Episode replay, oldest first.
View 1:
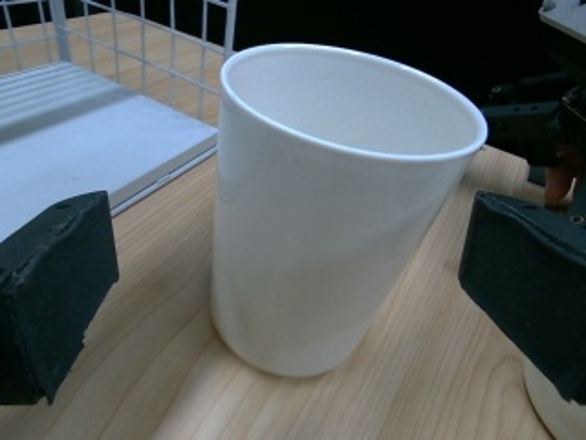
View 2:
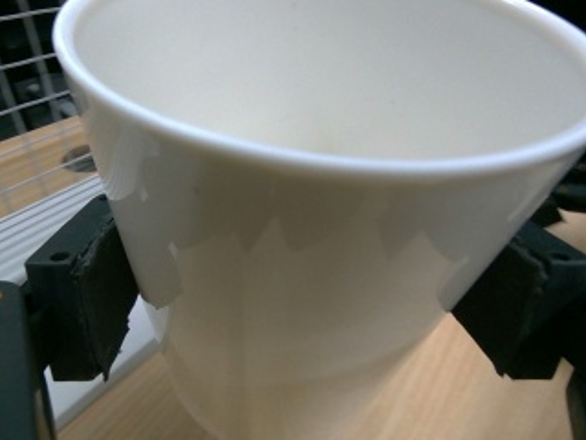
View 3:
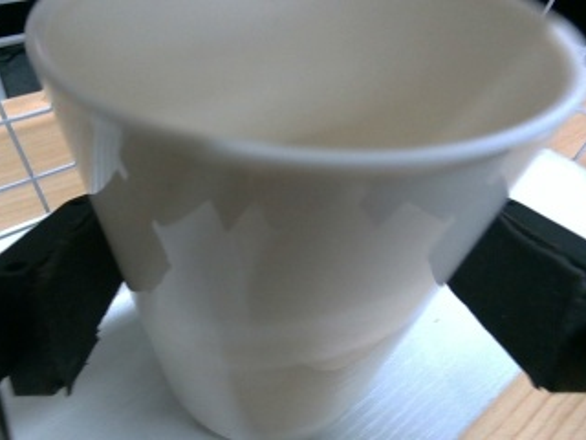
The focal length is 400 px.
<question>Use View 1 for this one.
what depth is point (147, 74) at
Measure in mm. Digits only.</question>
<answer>349</answer>
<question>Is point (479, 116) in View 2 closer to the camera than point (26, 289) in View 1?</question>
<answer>no</answer>
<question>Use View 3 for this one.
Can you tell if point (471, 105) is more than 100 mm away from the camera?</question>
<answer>no</answer>
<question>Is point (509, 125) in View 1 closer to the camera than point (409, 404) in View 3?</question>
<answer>no</answer>
